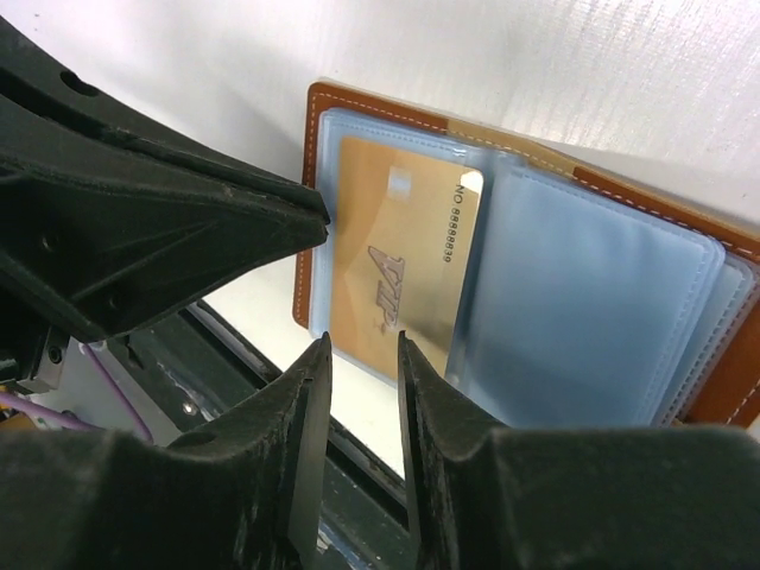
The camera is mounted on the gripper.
Input: left/right distance from the fingertips to the card holder at <591, 287>
Reply in plain English.
Output: Lining my fingers up with the card holder at <591, 287> takes a sideways move of 0.058 metres to the right.
Input: How much space is there between your fingertips and the leather cover at <729, 398>? Reply in plain English.
Output: The distance from the fingertips to the leather cover at <729, 398> is 0.097 metres.
Input: Give the depth of the card holder at <591, 287> relative to the camera. Reply in plain English.
Output: Judging by eye, the card holder at <591, 287> is 0.115 metres from the camera.
